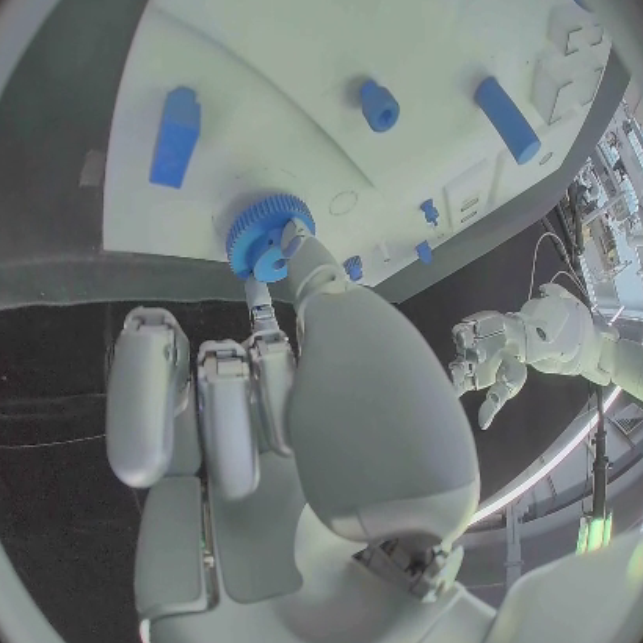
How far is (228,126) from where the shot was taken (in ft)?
0.231

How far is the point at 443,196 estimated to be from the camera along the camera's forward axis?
182 millimetres

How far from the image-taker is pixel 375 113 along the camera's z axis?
61 millimetres

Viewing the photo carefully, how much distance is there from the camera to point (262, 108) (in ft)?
0.229

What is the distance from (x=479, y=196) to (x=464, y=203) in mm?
21

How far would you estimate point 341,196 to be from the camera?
14.1 cm

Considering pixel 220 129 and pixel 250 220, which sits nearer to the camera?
pixel 220 129

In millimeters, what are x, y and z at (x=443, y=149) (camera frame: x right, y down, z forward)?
(83, -93, 111)

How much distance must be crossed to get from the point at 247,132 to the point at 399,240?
0.705ft

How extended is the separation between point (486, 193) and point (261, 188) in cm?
25.1

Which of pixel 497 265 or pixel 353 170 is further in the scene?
pixel 497 265

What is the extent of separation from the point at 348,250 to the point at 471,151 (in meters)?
0.143

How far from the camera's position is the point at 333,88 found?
0.201 feet

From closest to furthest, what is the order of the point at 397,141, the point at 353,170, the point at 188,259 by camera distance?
the point at 397,141 < the point at 353,170 < the point at 188,259

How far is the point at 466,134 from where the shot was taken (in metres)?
0.096

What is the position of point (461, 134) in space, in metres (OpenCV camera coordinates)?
(0.089, -0.094, 0.096)

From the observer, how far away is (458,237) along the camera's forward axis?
1.047 feet

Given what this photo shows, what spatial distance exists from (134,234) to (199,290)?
9.6cm

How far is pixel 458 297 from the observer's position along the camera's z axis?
68.7 centimetres

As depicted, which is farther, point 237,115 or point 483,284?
point 483,284

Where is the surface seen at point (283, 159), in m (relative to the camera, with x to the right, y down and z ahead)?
(-0.020, -0.068, 0.098)

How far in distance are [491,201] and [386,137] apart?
232 mm

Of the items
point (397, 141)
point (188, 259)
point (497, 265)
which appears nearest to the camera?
point (397, 141)
